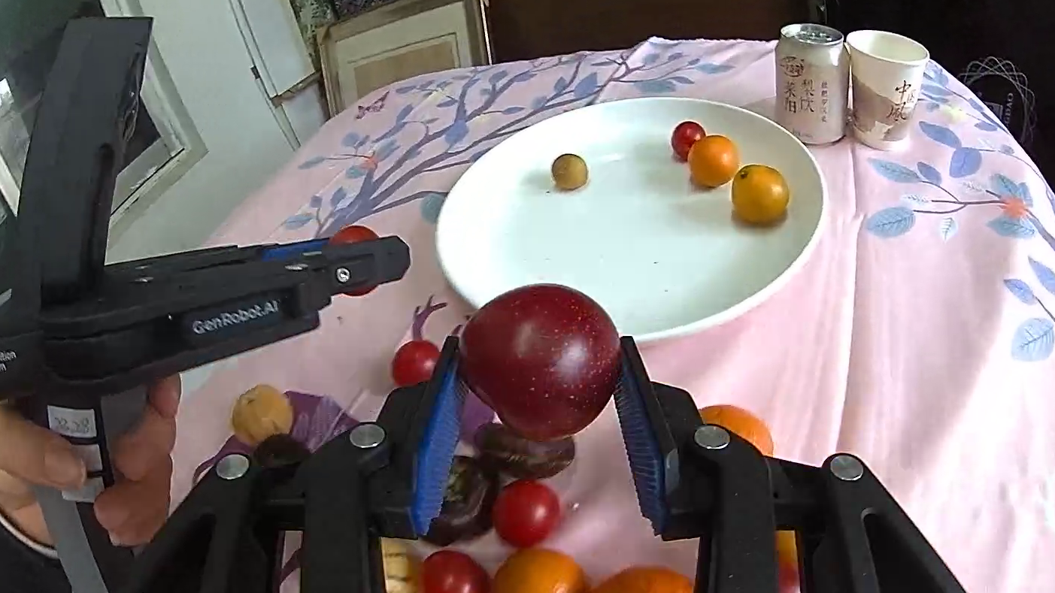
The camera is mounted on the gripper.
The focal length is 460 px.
Would you mind estimating how wide the dark red fruit is? Reply in plain English. Answer: About 1.4 inches across.
